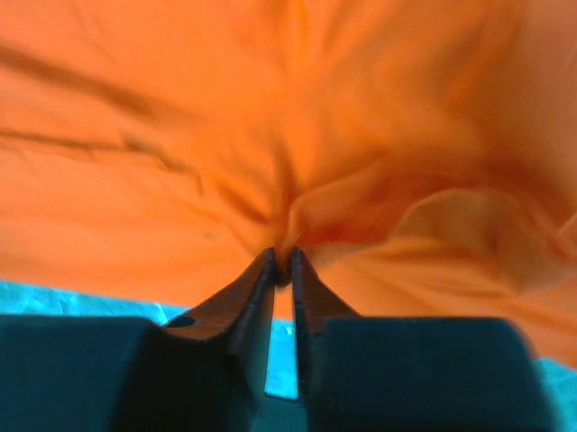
1. Report the depth value at the spot at (233, 54).
(1) 10 cm
(2) 7 cm
(3) 15 cm
(3) 15 cm
2. please estimate depth for the spot at (312, 173)
(1) 17 cm
(2) 66 cm
(3) 8 cm
(4) 33 cm
(1) 17 cm
3. Of the two, the spot at (98, 204) and the spot at (288, 72), which one is farther back?
(1) the spot at (98, 204)
(2) the spot at (288, 72)
(1) the spot at (98, 204)
4. Next, the distance between the spot at (98, 204) and the spot at (77, 125).
(1) 5 cm
(2) 1 cm
(3) 2 cm
(4) 10 cm
(1) 5 cm
